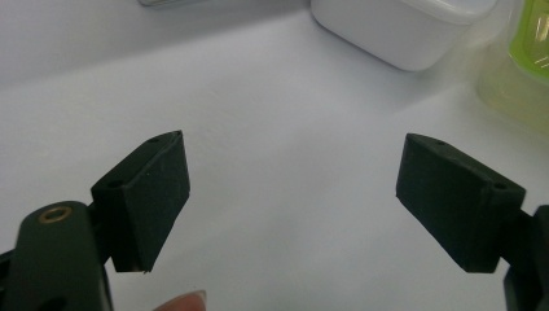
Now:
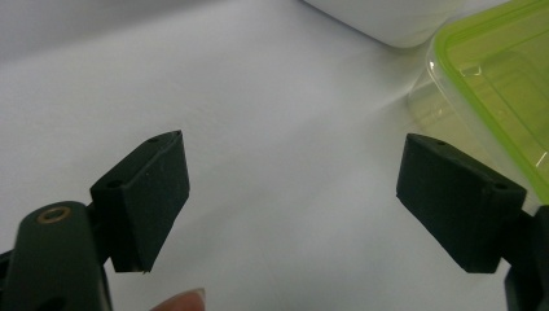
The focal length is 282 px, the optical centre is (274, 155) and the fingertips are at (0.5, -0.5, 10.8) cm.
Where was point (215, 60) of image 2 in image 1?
[242, 77]
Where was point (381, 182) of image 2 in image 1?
[387, 185]
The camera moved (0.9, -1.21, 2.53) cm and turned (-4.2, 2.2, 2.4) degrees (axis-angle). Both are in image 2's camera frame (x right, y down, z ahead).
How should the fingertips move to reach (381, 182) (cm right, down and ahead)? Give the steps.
In image 1: (387, 185)
Lens distortion: small
With the camera's turn undone = (387, 185) rotated by (4.2, -2.2, -2.4) degrees = (375, 160)
Parallax in y = 160 − 182 = -22 px
Pixels from centre = 160 − 155 = 5 px
Depth = (focal length × move down − pixels from centre × move ahead) ÷ parallax = (282 × (-1.21) − 5 × 2.53) ÷ (-22) = (-341.22 − 12.65) ÷ (-22) = -353.87 ÷ (-22) = 16.1 cm
Right of the camera = (x − centre x) × depth ÷ focal length = (381 − 274) × 16.1 ÷ 282 = 6.1 cm
Down from the camera = (y − centre y) × depth ÷ focal length = (182 − 155) × 16.1 ÷ 282 = 1.5 cm
From the fingertips = (right, down, depth) − fingertips = (6.1, 1.5, 16.1) − (0.5, -0.5, 10.8) = (5.6, 2.0, 5.3) cm
If I closed now, would that point be between the fingertips? no
